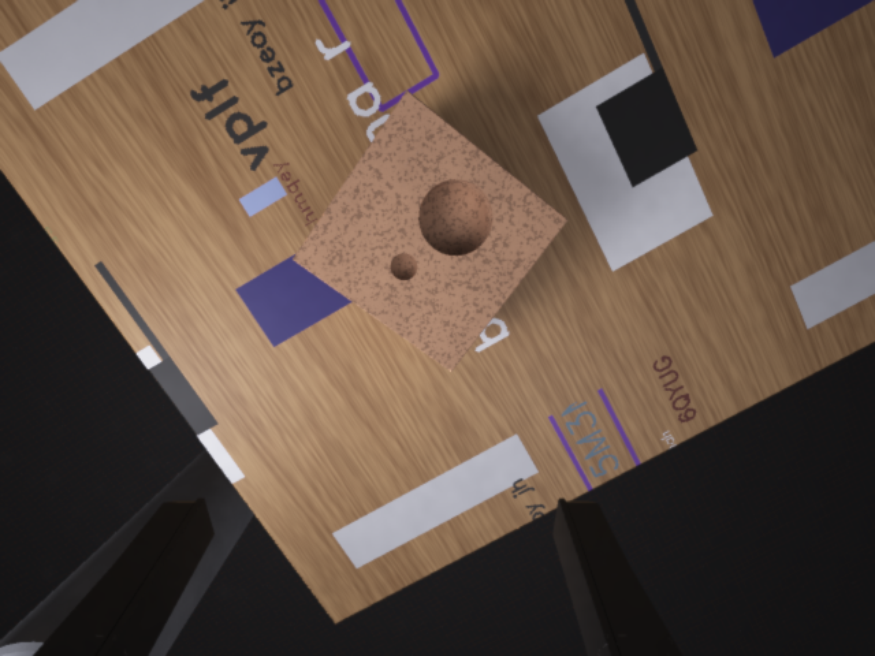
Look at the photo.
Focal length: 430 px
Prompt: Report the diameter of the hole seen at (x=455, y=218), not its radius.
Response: 3.1 cm.

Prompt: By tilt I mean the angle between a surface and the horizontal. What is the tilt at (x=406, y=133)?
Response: 0 degrees.

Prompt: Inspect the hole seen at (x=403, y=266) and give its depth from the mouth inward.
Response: 0.6 cm.

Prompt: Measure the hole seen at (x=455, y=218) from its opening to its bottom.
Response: 1.3 cm.

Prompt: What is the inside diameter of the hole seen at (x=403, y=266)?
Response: 1.1 cm.

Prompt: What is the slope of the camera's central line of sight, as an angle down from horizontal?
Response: 79 degrees.

